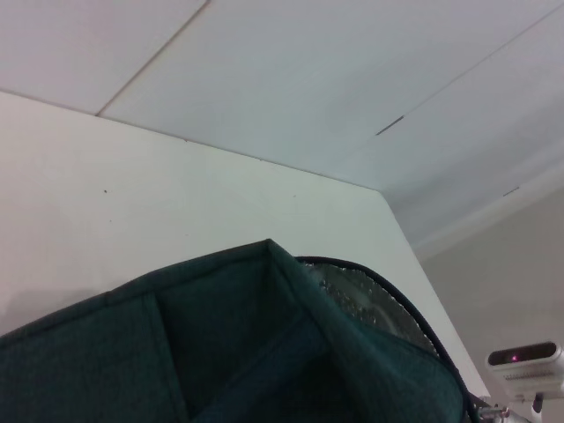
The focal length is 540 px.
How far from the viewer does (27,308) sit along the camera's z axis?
0.328 meters

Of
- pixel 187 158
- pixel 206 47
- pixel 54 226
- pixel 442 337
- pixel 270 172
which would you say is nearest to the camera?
pixel 54 226

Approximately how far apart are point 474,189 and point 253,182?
0.659 metres

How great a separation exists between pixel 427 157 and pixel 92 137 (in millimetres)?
565

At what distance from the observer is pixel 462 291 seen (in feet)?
5.169

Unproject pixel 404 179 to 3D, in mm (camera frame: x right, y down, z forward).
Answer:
(216, -59, 911)

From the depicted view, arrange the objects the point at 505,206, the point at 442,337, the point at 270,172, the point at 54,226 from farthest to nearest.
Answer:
the point at 505,206
the point at 442,337
the point at 270,172
the point at 54,226

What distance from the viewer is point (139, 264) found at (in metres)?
0.416

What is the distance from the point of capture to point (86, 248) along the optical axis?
0.386 metres

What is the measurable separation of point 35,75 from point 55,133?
0.046 m

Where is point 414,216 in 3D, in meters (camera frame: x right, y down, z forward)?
(0.294, 0.005, 1.147)

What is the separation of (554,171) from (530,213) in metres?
0.274

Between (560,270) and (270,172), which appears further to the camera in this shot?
(560,270)

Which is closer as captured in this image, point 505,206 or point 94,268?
point 94,268

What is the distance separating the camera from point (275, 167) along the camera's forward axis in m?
0.679

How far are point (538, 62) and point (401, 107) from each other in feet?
0.615

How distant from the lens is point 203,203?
1.717 feet

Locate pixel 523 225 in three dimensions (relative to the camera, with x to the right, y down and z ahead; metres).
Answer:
(0.678, 0.031, 1.491)

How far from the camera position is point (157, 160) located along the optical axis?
1.641 feet

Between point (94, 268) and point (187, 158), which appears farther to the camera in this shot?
point (187, 158)

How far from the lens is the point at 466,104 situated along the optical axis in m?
0.719

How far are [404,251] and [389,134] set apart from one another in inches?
9.28

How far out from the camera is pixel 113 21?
374 mm
